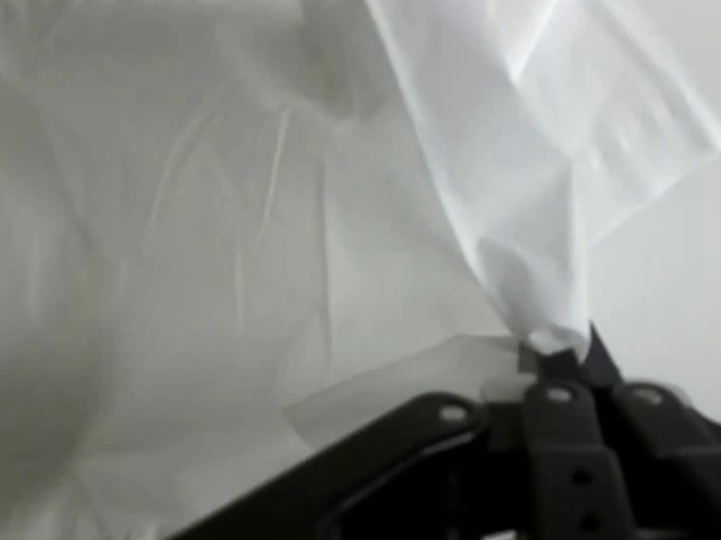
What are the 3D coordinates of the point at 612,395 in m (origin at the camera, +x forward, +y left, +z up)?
(0.126, -0.043, -0.021)

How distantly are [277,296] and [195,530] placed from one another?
0.166 m

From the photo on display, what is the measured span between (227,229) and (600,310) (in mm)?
126

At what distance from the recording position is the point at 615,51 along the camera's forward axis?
0.749 feet

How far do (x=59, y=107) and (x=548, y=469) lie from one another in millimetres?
232

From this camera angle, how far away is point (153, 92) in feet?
0.861

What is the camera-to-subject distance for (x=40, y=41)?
27.2 cm

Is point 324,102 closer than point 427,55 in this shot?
No

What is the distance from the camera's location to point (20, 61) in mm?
275

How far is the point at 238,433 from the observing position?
269mm

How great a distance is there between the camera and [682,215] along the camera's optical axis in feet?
0.752

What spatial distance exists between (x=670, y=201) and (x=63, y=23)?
209 millimetres

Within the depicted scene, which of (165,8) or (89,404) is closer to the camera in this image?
(165,8)

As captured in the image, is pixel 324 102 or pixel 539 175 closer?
pixel 539 175

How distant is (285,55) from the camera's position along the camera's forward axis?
0.251 meters

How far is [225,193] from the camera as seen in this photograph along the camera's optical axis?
10.28 inches

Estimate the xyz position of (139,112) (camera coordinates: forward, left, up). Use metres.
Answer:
(0.264, 0.074, 0.053)

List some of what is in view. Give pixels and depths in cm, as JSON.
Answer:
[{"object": "loose tissue", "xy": [501, 163], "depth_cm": 17.2}]
